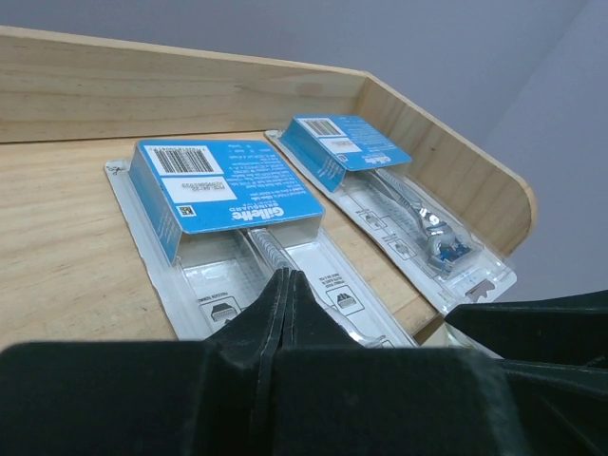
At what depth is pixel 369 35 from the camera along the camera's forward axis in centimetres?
40.4

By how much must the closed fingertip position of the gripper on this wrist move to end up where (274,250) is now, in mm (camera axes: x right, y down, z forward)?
(-9, -11, 22)

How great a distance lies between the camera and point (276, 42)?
0.35 metres

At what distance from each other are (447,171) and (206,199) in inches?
8.22

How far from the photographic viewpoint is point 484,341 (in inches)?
7.63

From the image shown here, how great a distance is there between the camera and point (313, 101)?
30.8cm

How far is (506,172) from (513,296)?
1.854ft

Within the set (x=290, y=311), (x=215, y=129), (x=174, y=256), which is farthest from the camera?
(x=215, y=129)

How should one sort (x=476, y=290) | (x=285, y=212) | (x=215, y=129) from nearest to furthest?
1. (x=285, y=212)
2. (x=476, y=290)
3. (x=215, y=129)

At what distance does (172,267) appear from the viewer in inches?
6.50

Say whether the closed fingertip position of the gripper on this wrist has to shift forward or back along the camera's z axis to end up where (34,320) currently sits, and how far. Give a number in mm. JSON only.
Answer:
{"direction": "back", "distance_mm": 22}

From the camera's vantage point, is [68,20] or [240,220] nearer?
[240,220]

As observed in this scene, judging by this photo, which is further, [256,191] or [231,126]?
[231,126]

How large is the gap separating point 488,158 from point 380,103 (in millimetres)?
106

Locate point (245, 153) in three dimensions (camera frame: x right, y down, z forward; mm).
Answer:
(-35, -46, 215)

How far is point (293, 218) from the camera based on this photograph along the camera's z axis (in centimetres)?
18.9

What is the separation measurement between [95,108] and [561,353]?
26.9 cm

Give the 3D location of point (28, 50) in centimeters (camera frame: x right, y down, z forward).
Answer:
(-12.5, -8.2, 16.6)

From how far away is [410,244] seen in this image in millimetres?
248

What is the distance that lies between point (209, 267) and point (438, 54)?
46.0 cm

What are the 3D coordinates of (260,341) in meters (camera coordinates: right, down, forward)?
(-0.010, 0.023, 0.079)

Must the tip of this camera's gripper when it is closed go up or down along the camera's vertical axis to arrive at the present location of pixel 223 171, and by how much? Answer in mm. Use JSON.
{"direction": "up", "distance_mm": 51}

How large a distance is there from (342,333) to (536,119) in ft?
2.41

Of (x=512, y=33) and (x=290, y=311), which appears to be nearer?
(x=290, y=311)

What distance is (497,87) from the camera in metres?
0.62

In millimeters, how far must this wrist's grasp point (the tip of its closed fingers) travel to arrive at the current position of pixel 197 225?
47

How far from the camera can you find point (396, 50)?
1.455ft
